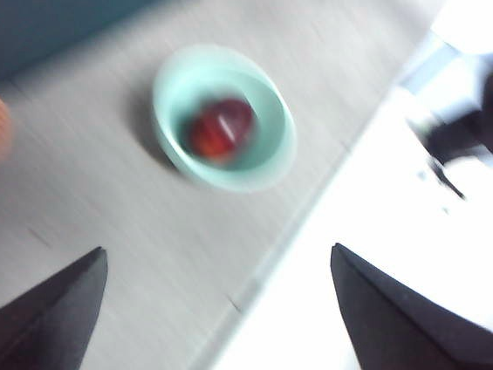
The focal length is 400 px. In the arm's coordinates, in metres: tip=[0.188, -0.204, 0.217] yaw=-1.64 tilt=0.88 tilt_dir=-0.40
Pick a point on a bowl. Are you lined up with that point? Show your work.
Bowl: pixel (199, 75)
Spot straight below the gripper: (124, 316)
Error right in the picture ≈ 0.040 m
Error up in the picture ≈ 0.198 m
Picture right, in the arm's axes = (cos(yaw), sin(yaw)) = (cos(-1.64), sin(-1.64)) = (-0.069, -0.998)
Picture up, in the arm's axes = (-sin(yaw), cos(yaw)) = (0.998, -0.069)
Move = error right * picture right + error up * picture up = 0.040 * (-0.069, -0.998) + 0.198 * (0.998, -0.069) = (0.195, -0.054) m
Goal = tip + move = (0.188, -0.204) + (0.195, -0.054) = (0.383, -0.258) m
Length of the move = sqrt(0.195^2 + (-0.054)^2) = 0.202 m
Lined up (within 0.02 m)? 0.202 >= 0.02, so no
